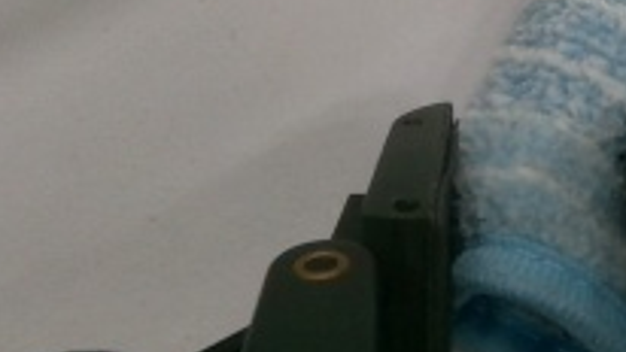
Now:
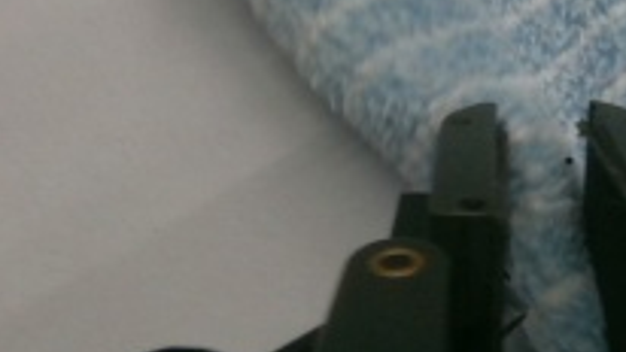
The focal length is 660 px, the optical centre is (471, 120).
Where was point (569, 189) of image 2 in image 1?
moved
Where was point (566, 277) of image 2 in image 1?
moved
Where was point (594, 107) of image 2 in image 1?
on the gripper
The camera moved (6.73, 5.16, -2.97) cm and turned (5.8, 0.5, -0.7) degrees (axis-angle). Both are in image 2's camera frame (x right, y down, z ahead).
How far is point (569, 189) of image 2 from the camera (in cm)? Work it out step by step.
Same point in image 1: it moved, so can't triangulate
Estimated depth ≈ 9.7 cm
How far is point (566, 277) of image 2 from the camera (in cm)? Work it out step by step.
Same point in image 1: it moved, so can't triangulate
Estimated depth ≈ 9.1 cm
